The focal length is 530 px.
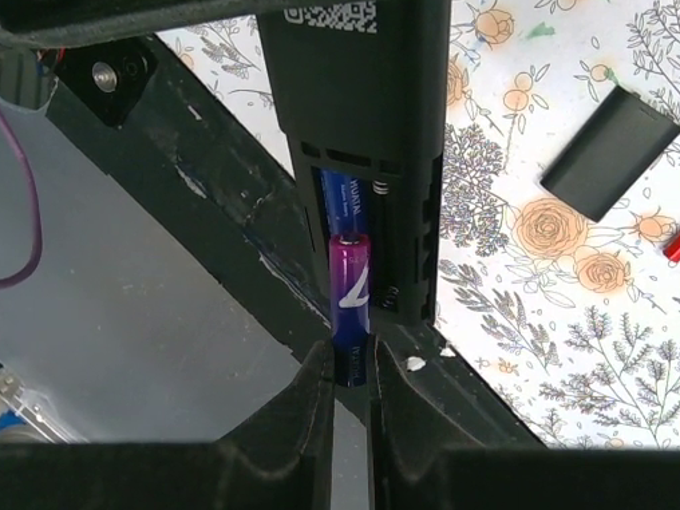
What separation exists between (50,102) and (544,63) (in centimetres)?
35.7

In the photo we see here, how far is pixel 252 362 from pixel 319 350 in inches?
13.84

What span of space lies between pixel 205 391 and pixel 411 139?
1.514 ft

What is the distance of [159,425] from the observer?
577 mm

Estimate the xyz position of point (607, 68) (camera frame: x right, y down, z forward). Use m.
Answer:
(0.133, -0.092, 0.260)

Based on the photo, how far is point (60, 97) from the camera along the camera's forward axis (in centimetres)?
40.6

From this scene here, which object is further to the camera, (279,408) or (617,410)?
(617,410)

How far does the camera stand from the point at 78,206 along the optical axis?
0.456 metres

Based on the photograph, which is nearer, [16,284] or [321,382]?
[321,382]

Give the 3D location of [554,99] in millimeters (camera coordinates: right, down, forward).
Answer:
(113, -81, 275)

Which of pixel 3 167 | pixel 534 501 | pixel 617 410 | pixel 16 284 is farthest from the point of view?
pixel 16 284

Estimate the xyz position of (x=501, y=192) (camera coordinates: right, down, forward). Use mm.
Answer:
(95, -37, 309)

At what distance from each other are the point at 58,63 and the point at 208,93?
0.122 metres

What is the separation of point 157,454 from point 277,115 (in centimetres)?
9.8

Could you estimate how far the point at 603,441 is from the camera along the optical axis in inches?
14.24

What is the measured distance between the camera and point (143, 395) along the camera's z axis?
56.0cm

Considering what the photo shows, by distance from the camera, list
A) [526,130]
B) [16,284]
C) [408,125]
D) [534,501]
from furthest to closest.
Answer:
[16,284], [526,130], [408,125], [534,501]

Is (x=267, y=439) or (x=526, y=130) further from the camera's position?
(x=526, y=130)

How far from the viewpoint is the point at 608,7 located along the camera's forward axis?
0.249 m

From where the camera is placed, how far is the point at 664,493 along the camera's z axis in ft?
0.101

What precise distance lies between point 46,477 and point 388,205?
3.87 inches

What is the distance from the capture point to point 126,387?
1.855 feet

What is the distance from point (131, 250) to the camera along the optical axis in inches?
18.00
